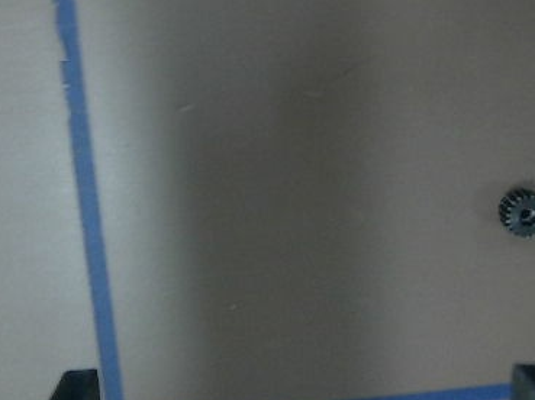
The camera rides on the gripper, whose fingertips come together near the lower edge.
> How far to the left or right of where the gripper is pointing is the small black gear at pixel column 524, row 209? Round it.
About 0.12 m right.
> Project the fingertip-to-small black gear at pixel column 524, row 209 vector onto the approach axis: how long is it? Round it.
Roughly 0.17 m ahead of the tips.
